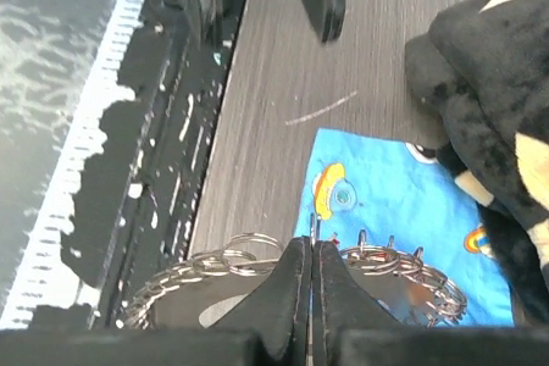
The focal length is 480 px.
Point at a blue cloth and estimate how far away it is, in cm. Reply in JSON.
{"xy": [378, 187], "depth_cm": 43.1}
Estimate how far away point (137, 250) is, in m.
0.398
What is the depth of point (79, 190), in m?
0.413
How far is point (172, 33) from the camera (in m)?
0.486
